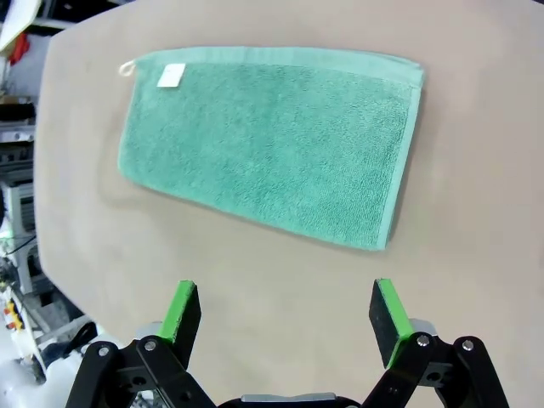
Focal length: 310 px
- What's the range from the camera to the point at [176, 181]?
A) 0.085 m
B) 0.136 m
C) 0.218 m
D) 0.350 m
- D
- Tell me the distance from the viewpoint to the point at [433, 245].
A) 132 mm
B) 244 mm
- B
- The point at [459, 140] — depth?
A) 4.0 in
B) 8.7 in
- B
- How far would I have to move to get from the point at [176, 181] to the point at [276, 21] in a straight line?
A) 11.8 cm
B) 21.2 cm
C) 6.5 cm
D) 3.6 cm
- B
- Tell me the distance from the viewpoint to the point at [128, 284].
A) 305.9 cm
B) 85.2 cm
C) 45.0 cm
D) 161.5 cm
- C
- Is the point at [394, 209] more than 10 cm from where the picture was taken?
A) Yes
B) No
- A
